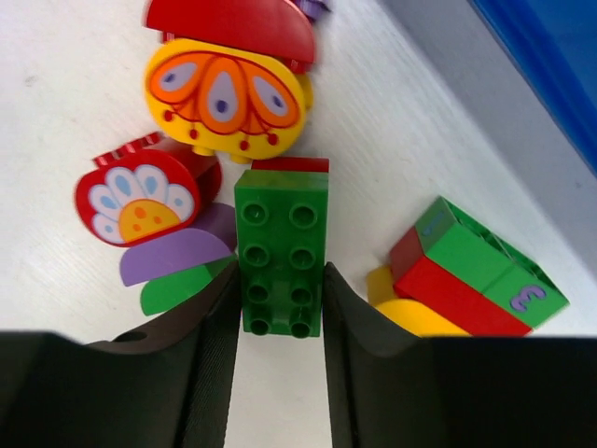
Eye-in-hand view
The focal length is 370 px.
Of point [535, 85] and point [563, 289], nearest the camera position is point [535, 85].
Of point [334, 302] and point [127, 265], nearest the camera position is point [334, 302].
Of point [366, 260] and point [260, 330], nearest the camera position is point [260, 330].
